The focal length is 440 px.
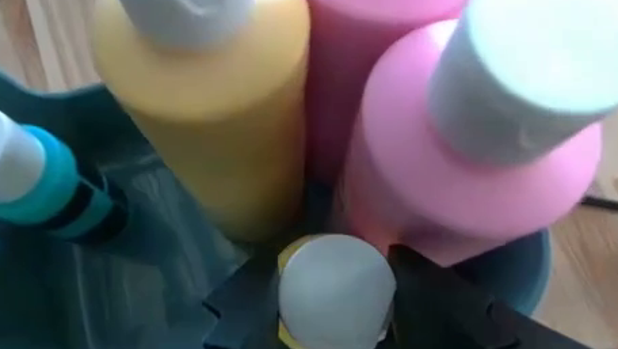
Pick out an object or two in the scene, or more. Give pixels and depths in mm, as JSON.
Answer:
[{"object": "small blue jar", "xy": [10, 164], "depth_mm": 130}, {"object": "tiny pale-capped jar", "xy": [328, 291], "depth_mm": 94}, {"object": "yellow bottle", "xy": [217, 91], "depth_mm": 88}]

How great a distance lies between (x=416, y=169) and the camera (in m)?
0.084

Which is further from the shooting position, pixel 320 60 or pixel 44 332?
pixel 44 332

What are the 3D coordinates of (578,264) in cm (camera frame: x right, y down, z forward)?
(13.4, 4.5, 22.0)

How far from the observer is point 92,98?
0.626 ft

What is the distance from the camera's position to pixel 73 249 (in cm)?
20.6

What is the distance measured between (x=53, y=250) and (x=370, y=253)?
168mm

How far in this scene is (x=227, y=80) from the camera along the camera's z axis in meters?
0.089

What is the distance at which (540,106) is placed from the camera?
0.061 m

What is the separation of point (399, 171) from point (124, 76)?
59mm

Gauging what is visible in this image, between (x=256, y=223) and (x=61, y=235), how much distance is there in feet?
0.259

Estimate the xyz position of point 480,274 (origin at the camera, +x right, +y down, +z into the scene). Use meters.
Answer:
(0.062, 0.036, 0.160)

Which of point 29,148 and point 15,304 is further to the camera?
point 15,304

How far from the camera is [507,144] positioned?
0.072 meters

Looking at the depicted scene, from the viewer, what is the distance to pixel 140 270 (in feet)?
0.686

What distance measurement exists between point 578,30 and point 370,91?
0.125 feet

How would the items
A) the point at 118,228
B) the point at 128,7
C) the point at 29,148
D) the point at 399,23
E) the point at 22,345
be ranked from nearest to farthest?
1. the point at 128,7
2. the point at 399,23
3. the point at 29,148
4. the point at 22,345
5. the point at 118,228

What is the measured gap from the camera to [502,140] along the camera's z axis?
71 millimetres
